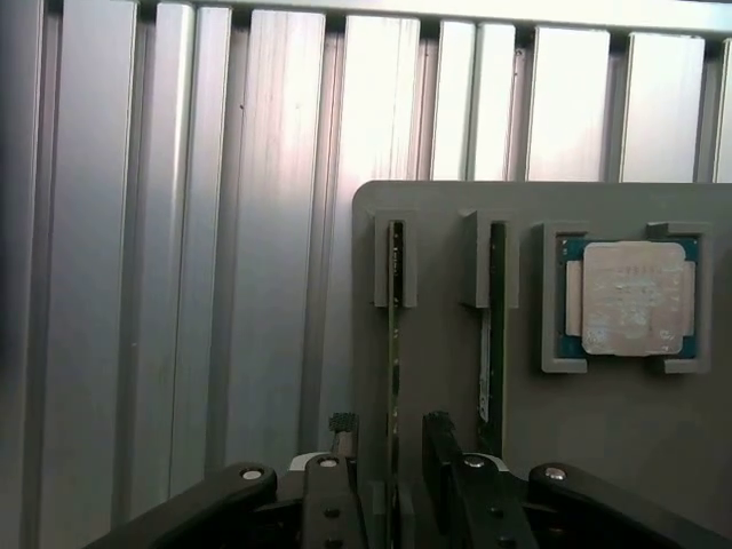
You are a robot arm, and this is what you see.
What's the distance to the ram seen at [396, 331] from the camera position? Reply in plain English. It's roughly 17.3 centimeters from the lens.
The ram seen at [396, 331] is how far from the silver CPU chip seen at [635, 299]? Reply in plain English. Estimated: 9.1 centimeters.
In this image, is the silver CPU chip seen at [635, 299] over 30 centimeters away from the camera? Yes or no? no
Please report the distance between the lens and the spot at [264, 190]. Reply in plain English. Roughly 19.0 centimeters from the viewpoint.
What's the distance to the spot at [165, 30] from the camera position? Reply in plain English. Somewhere near 18.9 centimeters.
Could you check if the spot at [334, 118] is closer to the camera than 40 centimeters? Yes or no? yes
